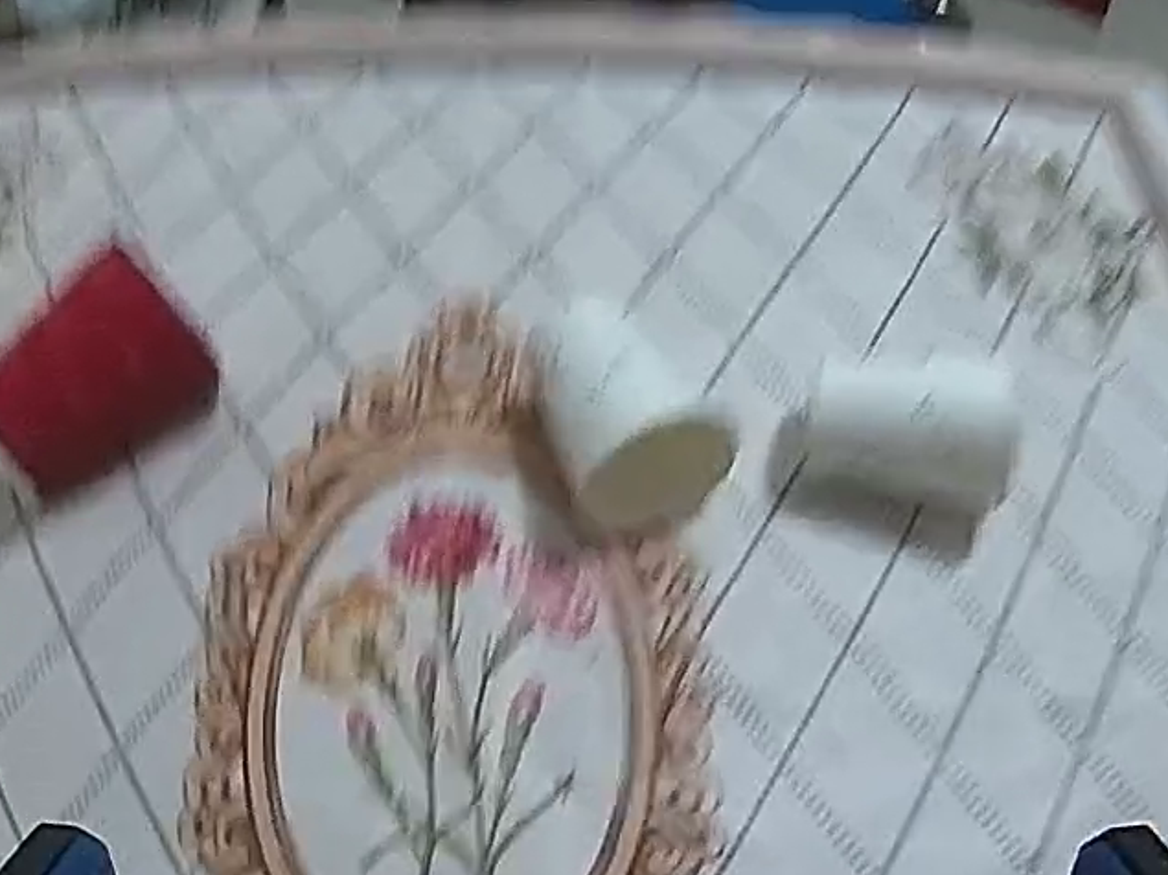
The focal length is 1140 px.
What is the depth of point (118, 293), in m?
0.460
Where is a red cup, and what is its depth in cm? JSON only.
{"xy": [105, 368], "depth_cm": 46.0}
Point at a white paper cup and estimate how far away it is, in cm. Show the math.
Pixel: (637, 443)
Edges: (541, 356), (700, 506)
Apparent size = √((700 - 541)² + (506 - 356)²) = 219 px
True size ≈ 9.4 cm
Depth = focal length · true size / apparent size = 1140 · 9.4 / 219 = 48.9 cm
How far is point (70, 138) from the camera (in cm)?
62.1
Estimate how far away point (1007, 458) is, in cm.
46.3
